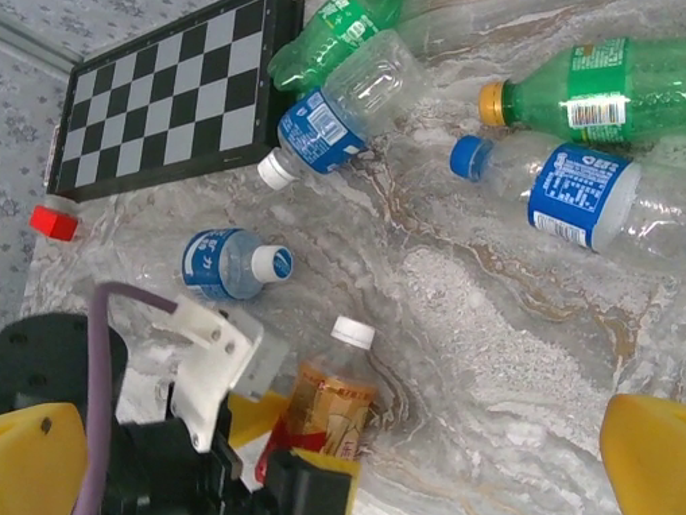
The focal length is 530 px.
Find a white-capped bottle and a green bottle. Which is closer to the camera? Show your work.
White-capped bottle: pixel (229, 264), depth ≈ 43.7 cm
Green bottle: pixel (619, 89), depth ≈ 30.1 cm
Comparison: 30.1 < 43.7
Closer: green bottle
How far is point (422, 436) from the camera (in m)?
0.371
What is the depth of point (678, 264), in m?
0.303
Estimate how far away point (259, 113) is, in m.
0.484
